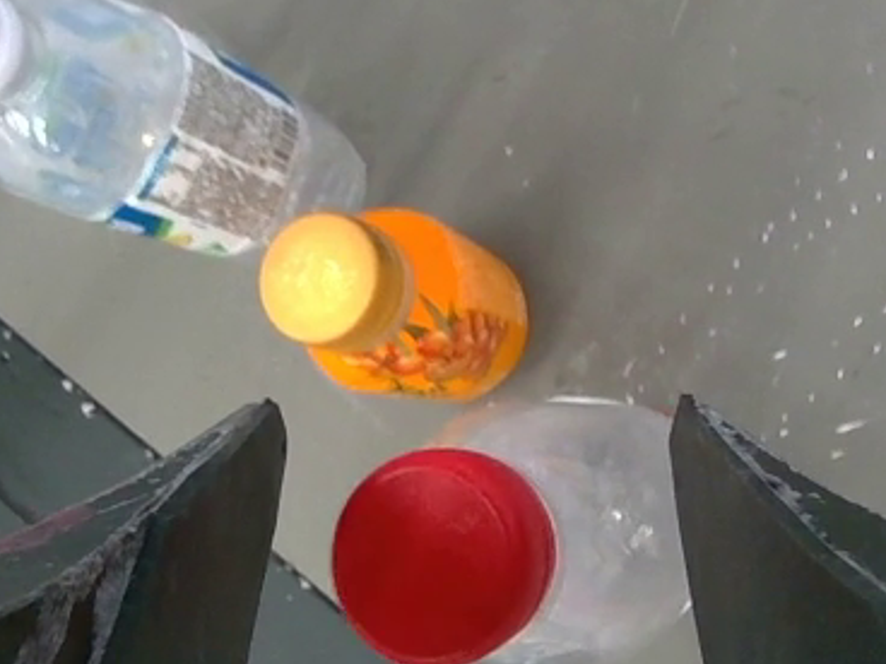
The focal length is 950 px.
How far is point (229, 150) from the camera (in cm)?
30.0
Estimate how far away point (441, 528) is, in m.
0.13
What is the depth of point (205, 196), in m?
0.30
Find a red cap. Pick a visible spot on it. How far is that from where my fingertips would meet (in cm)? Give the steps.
Where the fingertips would meet: pixel (476, 420), depth ~ 14.9 cm
Red cap: pixel (444, 535), depth ~ 13.4 cm
Forward = object depth - fingertip depth = 13.4 - 14.9 = -1.5 cm
Right of the fingertips ~ -0.4 cm
Down from the fingertips ~ 1.4 cm
Total distance = sqrt(forward**2 + right**2 + down**2) = sqrt((-1.5)**2 + (-0.4)**2 + 1.4**2) = 2.1 cm
